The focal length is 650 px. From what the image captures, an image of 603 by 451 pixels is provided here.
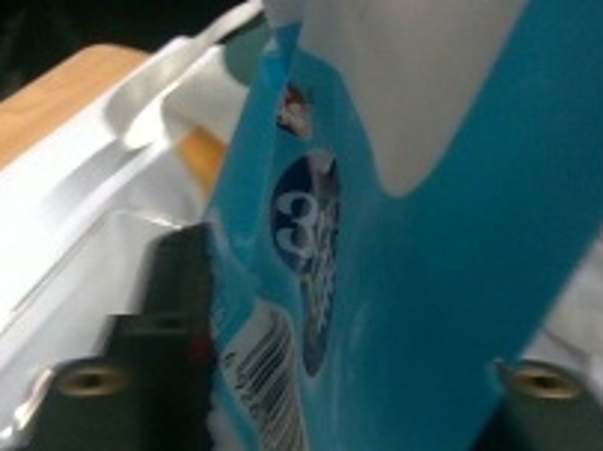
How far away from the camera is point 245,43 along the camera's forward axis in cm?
30.9

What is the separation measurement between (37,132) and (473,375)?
1.631 feet

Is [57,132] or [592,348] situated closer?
[592,348]

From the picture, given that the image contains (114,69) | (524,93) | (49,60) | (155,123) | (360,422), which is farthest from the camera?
(49,60)

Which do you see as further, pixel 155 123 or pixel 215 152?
pixel 155 123

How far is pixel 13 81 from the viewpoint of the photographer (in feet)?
4.970

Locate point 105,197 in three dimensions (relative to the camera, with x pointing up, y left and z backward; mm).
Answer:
(19, 131, -417)

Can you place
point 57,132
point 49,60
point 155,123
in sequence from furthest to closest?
point 49,60 → point 57,132 → point 155,123

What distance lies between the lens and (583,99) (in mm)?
50

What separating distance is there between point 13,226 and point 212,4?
45.26 inches

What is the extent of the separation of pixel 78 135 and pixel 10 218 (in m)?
0.113

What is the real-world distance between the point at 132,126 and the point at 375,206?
0.336 metres

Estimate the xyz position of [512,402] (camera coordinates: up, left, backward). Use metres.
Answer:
(-0.020, -0.024, -0.076)

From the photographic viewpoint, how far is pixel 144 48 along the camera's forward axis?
1.540m

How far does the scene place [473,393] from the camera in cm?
6.3

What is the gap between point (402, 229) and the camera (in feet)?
0.231

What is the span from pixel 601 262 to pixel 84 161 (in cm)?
32.7

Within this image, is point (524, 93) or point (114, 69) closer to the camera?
point (524, 93)

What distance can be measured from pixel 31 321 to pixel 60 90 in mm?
297

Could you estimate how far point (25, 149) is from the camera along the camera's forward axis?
473 mm

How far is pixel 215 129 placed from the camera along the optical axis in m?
0.336

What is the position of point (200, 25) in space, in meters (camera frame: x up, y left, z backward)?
(0.454, 0.232, -1.465)

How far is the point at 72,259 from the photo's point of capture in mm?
366
